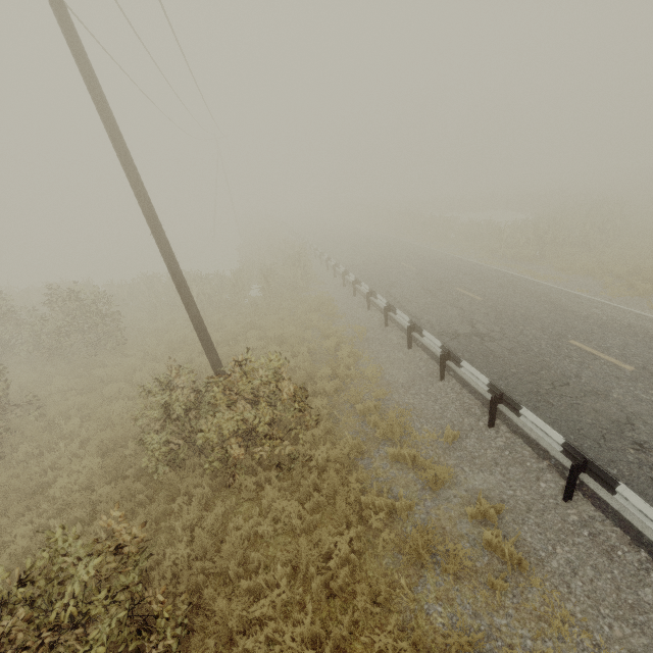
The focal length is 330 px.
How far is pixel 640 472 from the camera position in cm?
573

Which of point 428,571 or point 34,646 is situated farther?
point 428,571

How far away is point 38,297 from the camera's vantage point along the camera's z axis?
69.5ft

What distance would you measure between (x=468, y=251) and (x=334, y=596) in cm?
2145

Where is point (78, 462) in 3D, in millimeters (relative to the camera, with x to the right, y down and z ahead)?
(-6105, 3347, 8023)

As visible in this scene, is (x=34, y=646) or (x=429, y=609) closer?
(x=34, y=646)

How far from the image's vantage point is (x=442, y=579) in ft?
15.9

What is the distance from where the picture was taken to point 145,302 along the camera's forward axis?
740 inches

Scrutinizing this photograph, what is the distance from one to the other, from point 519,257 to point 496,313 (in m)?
8.70

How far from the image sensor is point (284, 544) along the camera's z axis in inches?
228

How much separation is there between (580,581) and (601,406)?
13.3ft

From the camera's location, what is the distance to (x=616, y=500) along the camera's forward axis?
5398 millimetres

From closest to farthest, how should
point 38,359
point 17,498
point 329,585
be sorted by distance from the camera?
point 329,585 → point 17,498 → point 38,359

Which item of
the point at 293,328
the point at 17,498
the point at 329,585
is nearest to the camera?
the point at 329,585

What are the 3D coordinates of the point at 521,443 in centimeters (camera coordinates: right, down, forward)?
(410, 245, 685)

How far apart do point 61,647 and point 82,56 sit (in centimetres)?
852

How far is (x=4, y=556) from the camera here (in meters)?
5.53

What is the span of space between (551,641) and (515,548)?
1.12 meters

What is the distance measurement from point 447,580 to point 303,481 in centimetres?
287

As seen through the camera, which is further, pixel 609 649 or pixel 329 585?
pixel 329 585
